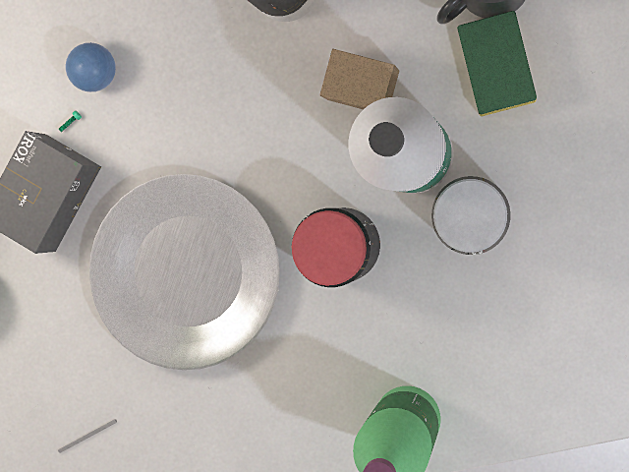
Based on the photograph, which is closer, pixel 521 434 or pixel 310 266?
pixel 310 266

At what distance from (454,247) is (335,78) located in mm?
232

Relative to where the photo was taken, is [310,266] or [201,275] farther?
[201,275]

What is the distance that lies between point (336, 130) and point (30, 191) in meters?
0.355

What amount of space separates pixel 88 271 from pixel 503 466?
3.318 ft

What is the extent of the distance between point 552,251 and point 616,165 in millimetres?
118

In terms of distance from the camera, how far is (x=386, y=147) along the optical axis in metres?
1.034

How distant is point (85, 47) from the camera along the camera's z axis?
1352mm

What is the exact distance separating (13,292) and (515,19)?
670 millimetres

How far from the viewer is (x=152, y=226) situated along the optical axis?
1389 millimetres

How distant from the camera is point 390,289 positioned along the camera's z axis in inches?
53.13

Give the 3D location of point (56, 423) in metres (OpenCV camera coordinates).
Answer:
(-0.308, 0.224, 1.420)

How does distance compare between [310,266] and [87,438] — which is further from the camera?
[87,438]

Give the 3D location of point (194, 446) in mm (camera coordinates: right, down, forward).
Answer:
(-141, 248, 1393)

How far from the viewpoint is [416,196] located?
1.342 meters

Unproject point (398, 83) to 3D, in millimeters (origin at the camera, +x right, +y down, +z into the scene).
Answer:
(96, -174, 1342)

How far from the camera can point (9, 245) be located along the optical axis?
56.08 inches

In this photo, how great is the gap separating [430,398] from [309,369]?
0.478ft

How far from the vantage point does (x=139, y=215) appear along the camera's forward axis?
54.50 inches

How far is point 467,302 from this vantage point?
1335 millimetres

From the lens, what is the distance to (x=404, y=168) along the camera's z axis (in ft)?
3.542
